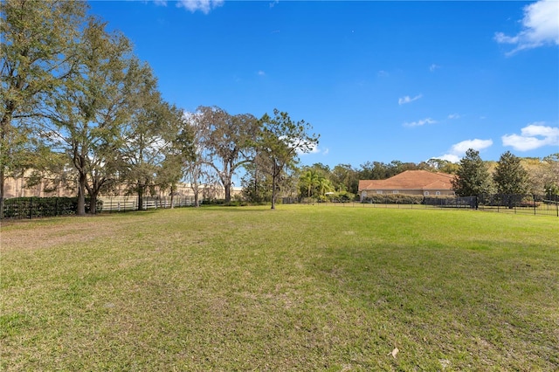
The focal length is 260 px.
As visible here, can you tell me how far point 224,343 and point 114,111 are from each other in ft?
59.9

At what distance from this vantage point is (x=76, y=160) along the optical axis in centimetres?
1605

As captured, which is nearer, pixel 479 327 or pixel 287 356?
pixel 287 356

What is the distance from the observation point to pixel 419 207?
30.0 m

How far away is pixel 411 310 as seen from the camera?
3221 mm

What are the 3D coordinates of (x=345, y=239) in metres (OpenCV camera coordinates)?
(1.96, 1.60, 7.86)

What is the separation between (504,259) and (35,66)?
17.6 m

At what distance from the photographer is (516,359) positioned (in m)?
2.28

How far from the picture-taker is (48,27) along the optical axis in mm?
11141

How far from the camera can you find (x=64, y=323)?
287 cm

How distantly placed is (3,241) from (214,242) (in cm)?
610

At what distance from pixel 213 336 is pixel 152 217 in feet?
48.5

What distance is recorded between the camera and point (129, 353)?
2.35 meters

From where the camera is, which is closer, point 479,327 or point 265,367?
point 265,367

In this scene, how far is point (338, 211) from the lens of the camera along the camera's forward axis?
20344 millimetres

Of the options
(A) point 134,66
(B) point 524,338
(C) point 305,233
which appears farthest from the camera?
(A) point 134,66

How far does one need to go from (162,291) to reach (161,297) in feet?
0.78

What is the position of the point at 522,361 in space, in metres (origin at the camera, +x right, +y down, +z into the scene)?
(2.07, 1.50, 2.25)

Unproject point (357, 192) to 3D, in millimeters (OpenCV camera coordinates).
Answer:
(15221, 1275, 51469)

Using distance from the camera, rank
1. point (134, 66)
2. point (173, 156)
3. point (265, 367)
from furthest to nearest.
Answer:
point (173, 156), point (134, 66), point (265, 367)

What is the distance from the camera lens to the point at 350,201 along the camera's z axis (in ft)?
148

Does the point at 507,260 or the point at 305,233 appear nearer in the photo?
the point at 507,260

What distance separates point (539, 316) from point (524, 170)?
3755 centimetres
